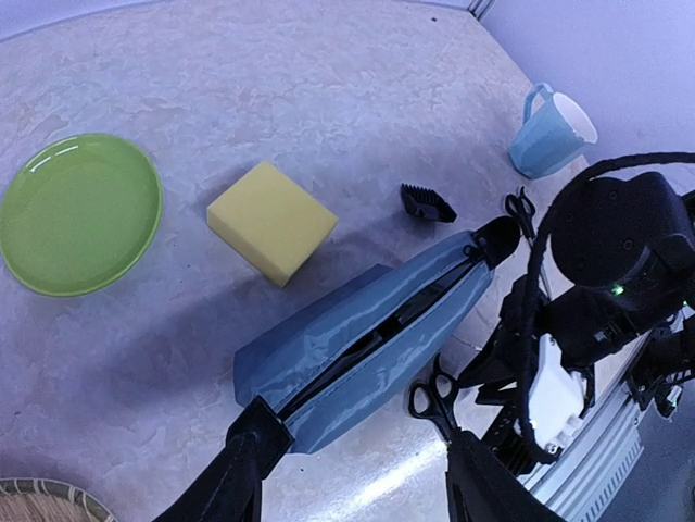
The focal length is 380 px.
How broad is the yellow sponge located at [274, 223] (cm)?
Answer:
8.3 cm
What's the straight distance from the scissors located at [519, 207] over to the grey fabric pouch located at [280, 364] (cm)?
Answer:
38.4 cm
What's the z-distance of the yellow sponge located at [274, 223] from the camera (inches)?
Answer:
11.6 in
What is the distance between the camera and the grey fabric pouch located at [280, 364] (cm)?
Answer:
18.5 cm
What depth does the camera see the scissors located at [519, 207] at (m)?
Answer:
0.450 m
